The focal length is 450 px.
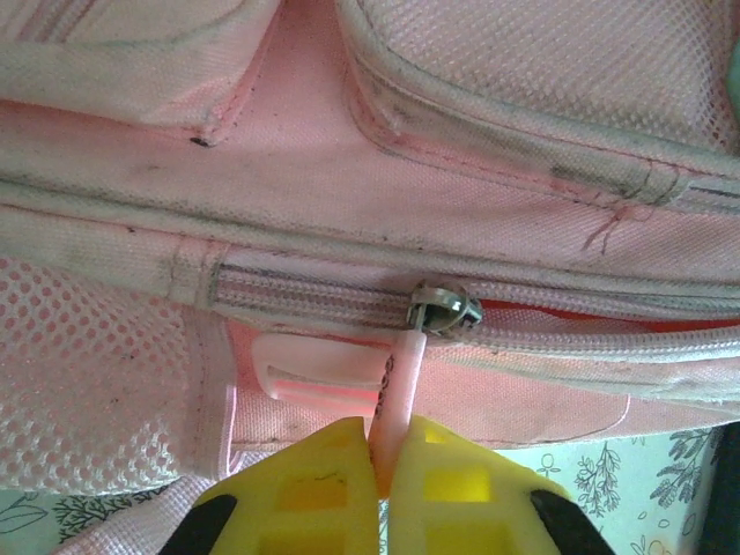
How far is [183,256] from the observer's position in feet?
0.343

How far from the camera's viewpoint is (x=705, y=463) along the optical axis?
8.20 inches

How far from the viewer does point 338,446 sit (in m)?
0.079

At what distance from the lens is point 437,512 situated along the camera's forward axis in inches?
2.36

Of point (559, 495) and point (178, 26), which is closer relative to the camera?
point (559, 495)

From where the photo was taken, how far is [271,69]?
0.113 meters

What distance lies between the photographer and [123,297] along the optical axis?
111mm

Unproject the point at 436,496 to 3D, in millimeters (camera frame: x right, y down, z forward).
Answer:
(10, 35, 71)

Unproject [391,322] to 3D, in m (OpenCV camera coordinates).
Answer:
(0.004, 0.011, 0.113)

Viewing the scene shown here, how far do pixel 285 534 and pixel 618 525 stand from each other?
0.182m

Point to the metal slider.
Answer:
(443, 310)

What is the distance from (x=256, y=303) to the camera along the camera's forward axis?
10.7 centimetres

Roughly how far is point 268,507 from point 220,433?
0.199 feet

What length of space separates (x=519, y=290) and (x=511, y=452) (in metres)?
0.093

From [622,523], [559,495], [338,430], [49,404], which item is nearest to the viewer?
[559,495]

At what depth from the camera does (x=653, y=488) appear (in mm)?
195

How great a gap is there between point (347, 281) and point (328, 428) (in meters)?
0.038

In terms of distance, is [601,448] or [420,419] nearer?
[420,419]
